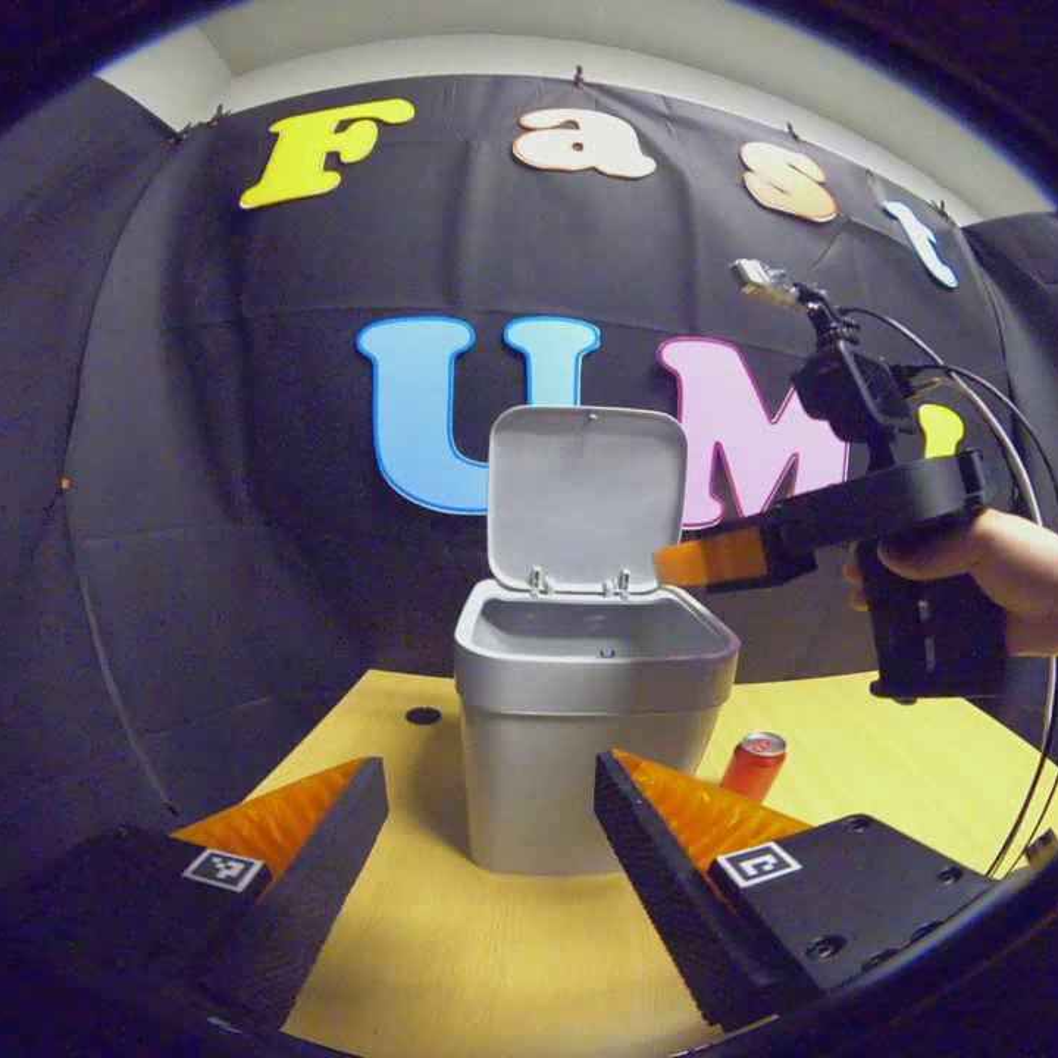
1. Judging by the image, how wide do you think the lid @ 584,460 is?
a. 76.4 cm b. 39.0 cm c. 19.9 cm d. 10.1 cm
c.
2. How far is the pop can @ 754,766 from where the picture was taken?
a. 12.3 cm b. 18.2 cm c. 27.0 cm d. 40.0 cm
d.
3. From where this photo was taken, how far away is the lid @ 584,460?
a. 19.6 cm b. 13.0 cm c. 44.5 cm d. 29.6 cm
c.
